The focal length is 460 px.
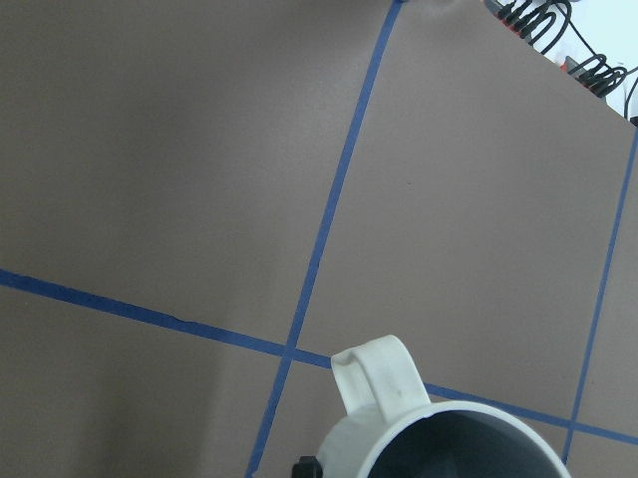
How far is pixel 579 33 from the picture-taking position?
2.363 ft

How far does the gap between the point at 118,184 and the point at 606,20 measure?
81.4 cm

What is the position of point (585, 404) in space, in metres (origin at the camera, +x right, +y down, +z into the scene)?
(0.329, 0.202, 0.571)

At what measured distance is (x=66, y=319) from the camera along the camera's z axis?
0.32m

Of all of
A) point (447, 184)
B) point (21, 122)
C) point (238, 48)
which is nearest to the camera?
point (21, 122)

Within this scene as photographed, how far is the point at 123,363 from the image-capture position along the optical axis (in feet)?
1.11

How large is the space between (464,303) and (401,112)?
0.676 feet

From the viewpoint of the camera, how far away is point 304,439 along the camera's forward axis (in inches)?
15.86

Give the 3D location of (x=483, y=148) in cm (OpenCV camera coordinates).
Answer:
(17.6, -10.0, 49.7)

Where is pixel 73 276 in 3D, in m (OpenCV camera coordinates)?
(-0.173, 0.024, 0.326)

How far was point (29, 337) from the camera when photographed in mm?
314

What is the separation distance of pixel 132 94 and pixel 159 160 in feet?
0.17

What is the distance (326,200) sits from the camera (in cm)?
41.4

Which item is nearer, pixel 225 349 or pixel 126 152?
pixel 126 152

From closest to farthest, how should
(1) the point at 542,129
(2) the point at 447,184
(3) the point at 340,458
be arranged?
(3) the point at 340,458, (2) the point at 447,184, (1) the point at 542,129

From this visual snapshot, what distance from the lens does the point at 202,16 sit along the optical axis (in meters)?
0.37

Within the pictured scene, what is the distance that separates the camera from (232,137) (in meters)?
0.38

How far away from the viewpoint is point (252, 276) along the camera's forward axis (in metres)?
0.38

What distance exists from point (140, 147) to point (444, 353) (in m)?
0.34

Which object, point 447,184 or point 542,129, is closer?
point 447,184

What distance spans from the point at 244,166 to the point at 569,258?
41.1 cm

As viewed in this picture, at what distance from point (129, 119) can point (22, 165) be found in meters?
0.08

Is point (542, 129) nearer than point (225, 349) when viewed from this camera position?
No
